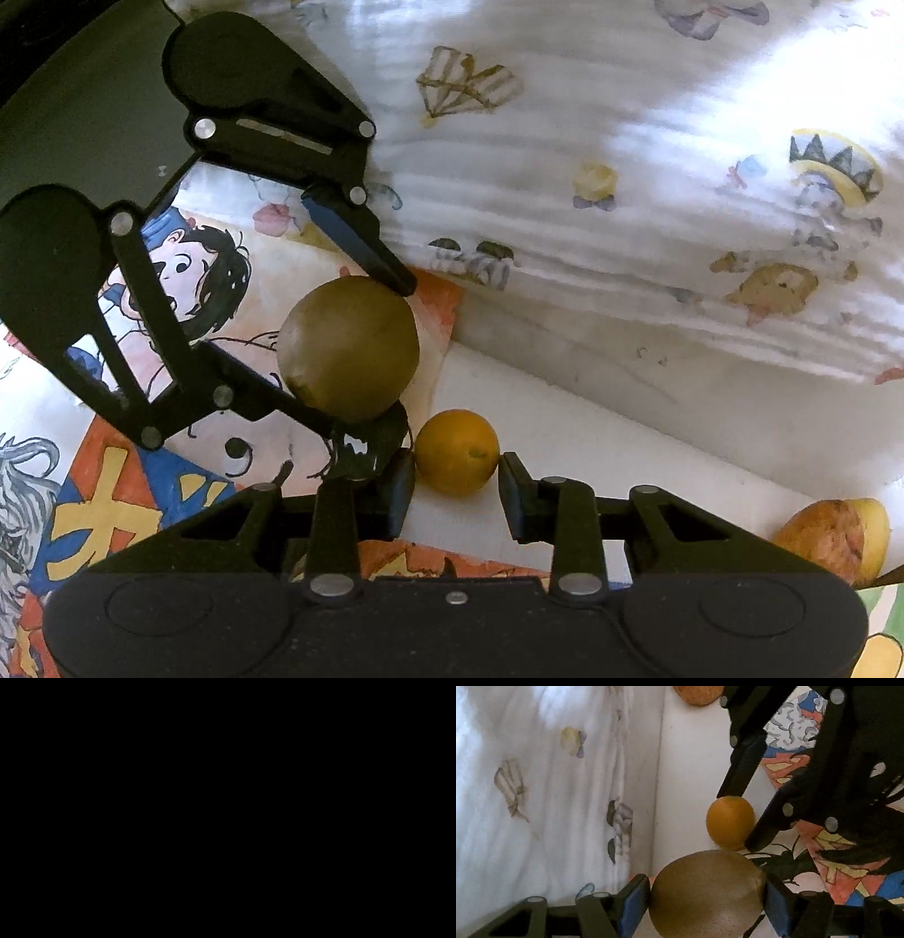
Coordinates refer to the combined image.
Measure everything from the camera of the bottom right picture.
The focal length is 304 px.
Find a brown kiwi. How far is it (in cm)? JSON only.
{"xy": [706, 904], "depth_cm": 12.4}
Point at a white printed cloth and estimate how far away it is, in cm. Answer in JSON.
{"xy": [498, 729], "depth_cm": 9.5}
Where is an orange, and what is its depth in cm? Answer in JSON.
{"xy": [729, 823], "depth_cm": 20.1}
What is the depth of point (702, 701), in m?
0.347
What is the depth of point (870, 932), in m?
0.069
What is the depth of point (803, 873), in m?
0.188
